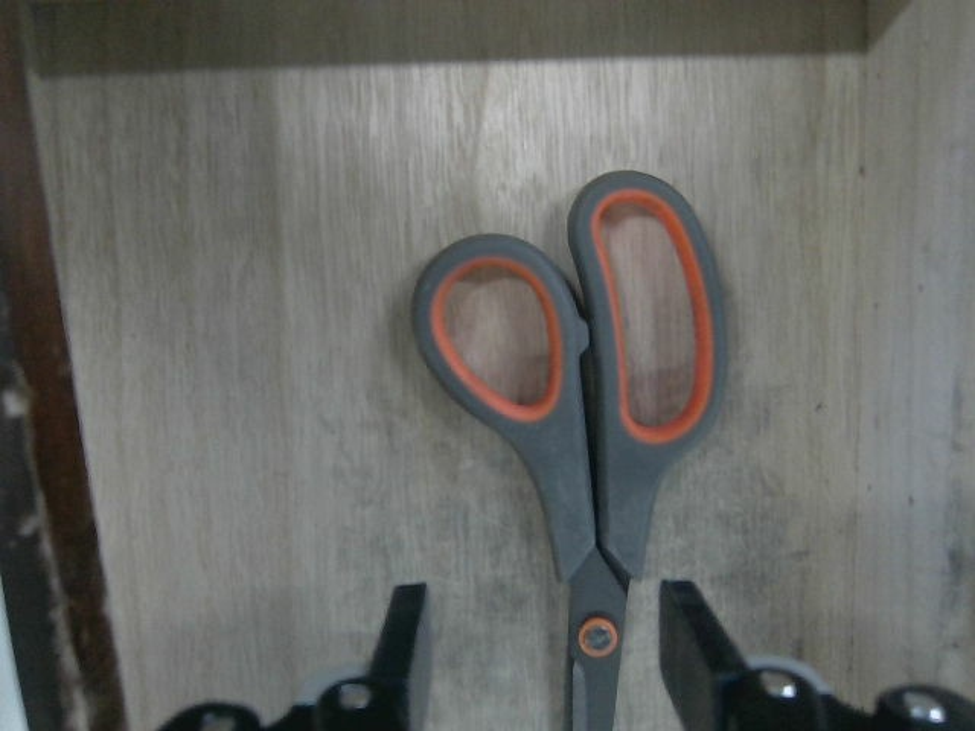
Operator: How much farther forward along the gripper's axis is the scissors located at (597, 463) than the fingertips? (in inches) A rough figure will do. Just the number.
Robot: 1
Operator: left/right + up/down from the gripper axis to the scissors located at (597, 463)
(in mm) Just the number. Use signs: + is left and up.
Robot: (-16, 30)
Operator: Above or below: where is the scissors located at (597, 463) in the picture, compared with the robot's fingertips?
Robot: above
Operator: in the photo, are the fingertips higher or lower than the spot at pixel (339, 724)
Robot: higher
